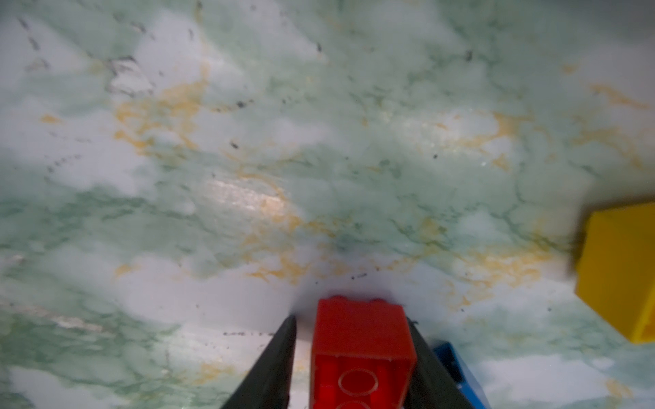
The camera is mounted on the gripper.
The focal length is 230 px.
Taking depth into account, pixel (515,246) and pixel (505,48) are 6.1 centimeters apart.
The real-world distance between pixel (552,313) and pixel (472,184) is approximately 6.8 centimeters.
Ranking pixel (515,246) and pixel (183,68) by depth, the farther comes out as pixel (515,246).
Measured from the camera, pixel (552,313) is 9.4 centimeters away.
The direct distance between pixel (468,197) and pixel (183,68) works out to 9.2 centimeters.
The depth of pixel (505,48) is 6.0 centimeters.
